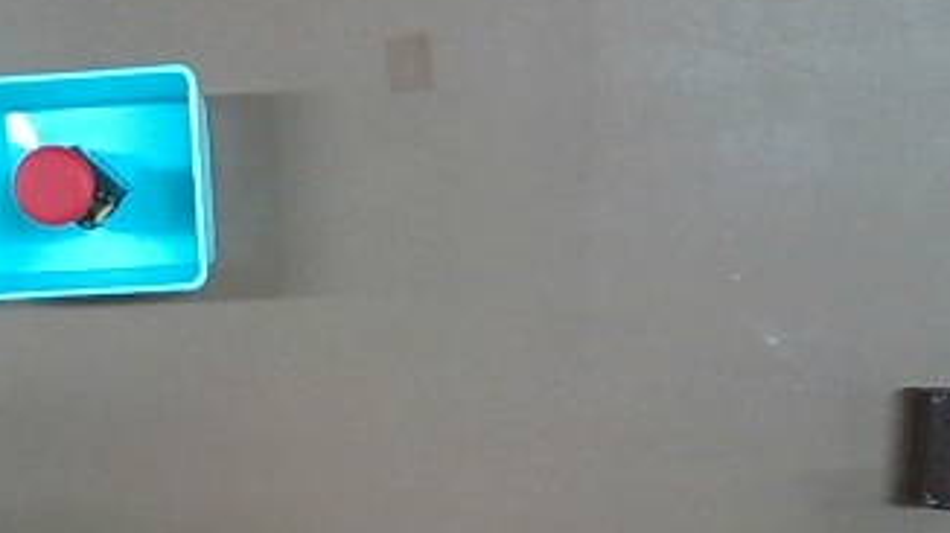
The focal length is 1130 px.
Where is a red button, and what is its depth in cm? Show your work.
Location: (56, 179)
Edge pixels: (16, 186), (97, 186)
Size in pixels = 97 - 16 = 81 px
Actual size ~ 3.9 cm
Distance = focal length * actual size / size in pixels = 1130 * 3.9 / 81 = 54.4 cm
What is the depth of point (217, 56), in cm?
61.1
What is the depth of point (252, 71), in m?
0.611
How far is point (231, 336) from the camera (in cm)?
61.7
